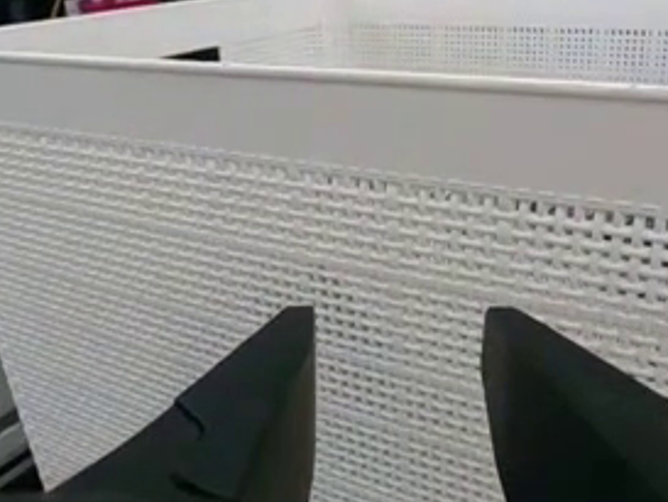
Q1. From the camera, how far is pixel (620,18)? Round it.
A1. About 33cm from the camera.

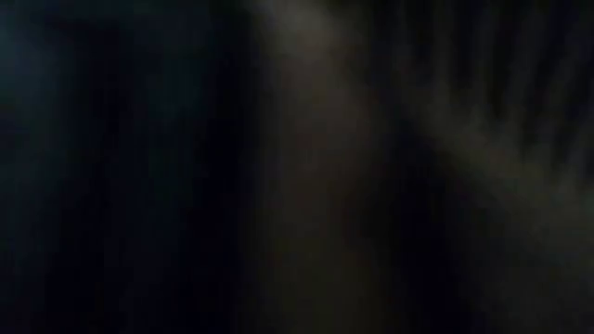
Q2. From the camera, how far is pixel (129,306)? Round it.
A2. About 4cm from the camera.

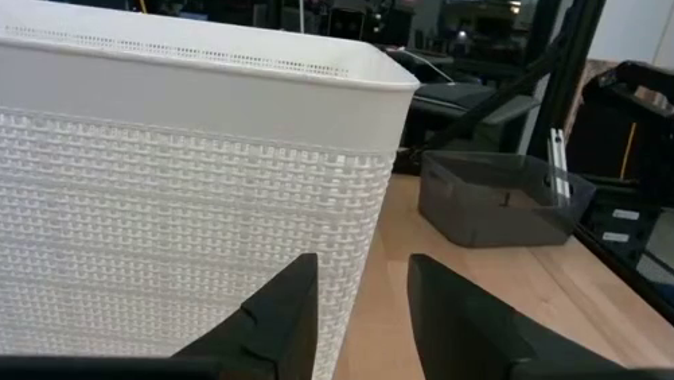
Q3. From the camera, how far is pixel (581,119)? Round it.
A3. About 100cm from the camera.

